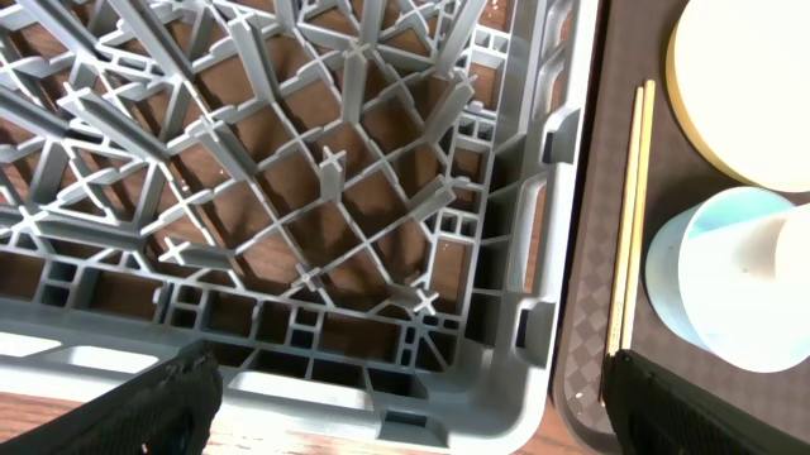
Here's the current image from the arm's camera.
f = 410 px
The grey dish rack located at x=457, y=402 is located 0.125 m from the end effector's fingertips.
